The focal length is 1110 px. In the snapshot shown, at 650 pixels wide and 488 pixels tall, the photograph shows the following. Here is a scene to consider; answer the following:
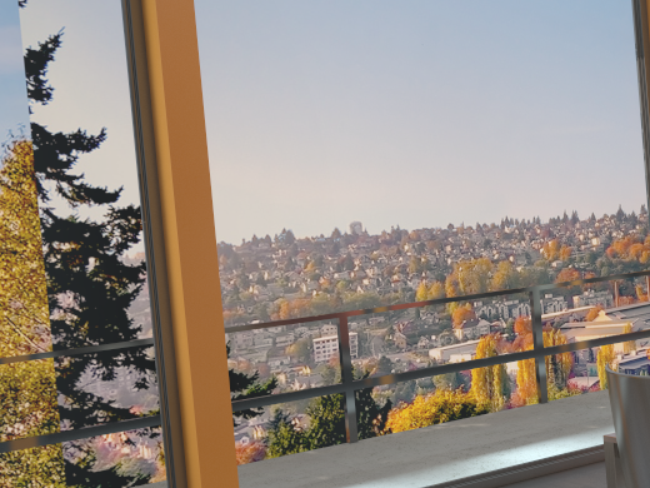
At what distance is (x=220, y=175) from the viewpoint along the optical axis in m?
5.13

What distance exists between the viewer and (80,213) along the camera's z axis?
4.81 metres

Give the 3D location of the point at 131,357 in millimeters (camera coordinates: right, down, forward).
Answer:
(-848, 498, 4898)

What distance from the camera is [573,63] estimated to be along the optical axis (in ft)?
20.3

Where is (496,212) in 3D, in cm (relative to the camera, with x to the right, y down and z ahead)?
(92, -17, 590)

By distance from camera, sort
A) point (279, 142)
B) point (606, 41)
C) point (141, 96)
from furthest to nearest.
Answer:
point (606, 41)
point (279, 142)
point (141, 96)

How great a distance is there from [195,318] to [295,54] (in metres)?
1.39

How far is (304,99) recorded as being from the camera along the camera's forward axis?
5352 millimetres

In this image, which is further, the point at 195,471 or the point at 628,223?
the point at 628,223

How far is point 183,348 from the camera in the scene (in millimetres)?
4873

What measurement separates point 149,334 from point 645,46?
341cm

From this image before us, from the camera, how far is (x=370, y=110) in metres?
5.53

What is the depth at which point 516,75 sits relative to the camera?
5994mm

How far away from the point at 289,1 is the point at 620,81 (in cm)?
215

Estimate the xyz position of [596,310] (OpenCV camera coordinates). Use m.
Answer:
(1.54, 0.38, 6.23)

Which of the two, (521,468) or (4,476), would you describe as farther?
(521,468)

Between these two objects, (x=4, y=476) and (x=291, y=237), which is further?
(x=291, y=237)

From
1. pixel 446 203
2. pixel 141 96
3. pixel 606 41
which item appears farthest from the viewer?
pixel 606 41

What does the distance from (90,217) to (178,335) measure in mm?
641

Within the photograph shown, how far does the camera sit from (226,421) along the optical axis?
193 inches

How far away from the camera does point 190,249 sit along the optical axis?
4.84 m

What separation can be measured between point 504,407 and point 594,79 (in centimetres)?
193

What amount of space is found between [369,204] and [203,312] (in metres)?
1.11
